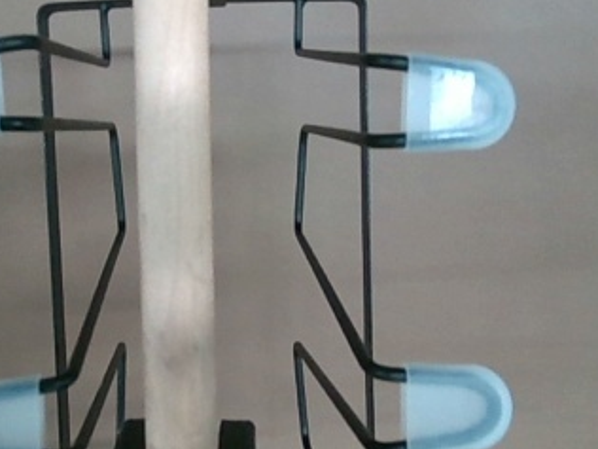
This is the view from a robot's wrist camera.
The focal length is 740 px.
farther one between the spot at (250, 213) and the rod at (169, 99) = The spot at (250, 213)
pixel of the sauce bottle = No sauce bottle in this image
